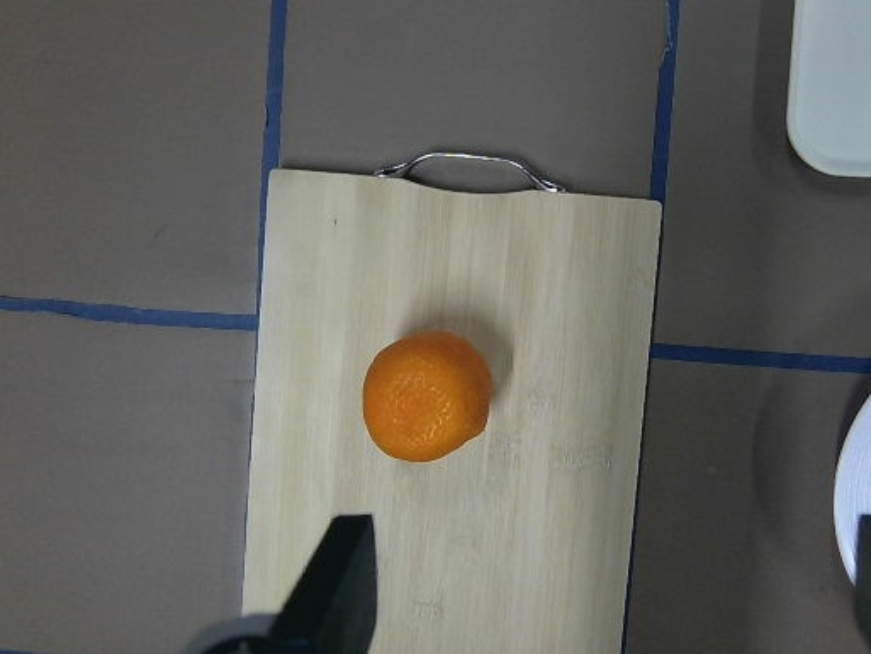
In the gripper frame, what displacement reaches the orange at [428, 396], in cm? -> Left 7.8 centimeters / down 4.7 centimeters / forward 25.6 centimeters
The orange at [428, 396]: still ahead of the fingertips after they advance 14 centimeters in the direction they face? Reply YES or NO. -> YES
